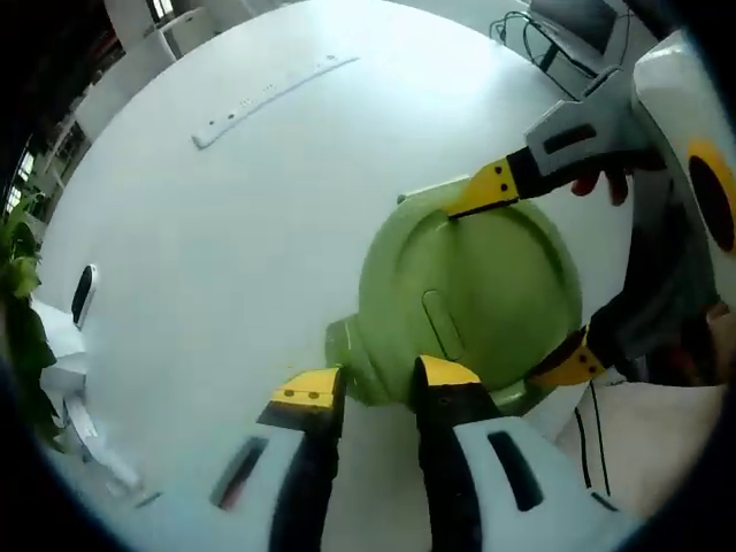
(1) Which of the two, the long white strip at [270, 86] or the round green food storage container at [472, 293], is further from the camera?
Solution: the long white strip
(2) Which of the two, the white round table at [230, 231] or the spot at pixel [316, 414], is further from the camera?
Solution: the white round table at [230, 231]
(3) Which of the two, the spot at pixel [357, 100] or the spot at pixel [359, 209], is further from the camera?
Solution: the spot at pixel [357, 100]
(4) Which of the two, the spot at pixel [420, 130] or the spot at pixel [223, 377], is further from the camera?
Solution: the spot at pixel [420, 130]
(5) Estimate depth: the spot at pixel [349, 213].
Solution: about 22.4 centimetres
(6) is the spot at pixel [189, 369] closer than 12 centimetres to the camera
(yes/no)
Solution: no
